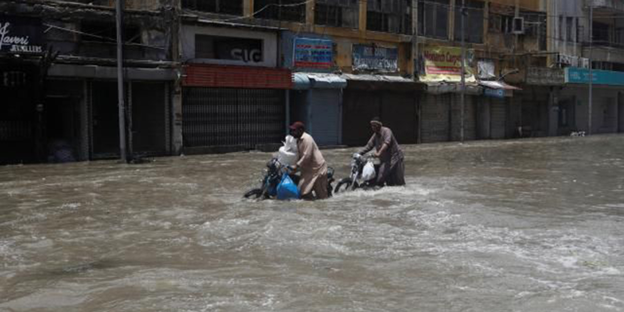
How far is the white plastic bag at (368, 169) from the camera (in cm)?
1225.8
